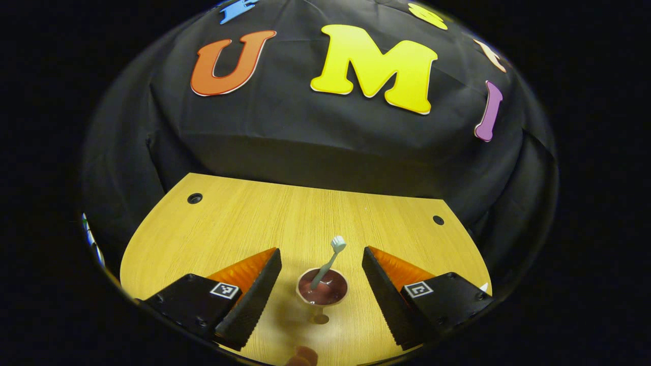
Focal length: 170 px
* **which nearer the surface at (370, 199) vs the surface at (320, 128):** The surface at (320, 128)
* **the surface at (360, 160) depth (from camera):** 463 mm
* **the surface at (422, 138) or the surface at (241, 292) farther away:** The surface at (422, 138)
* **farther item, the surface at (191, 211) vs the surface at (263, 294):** The surface at (191, 211)
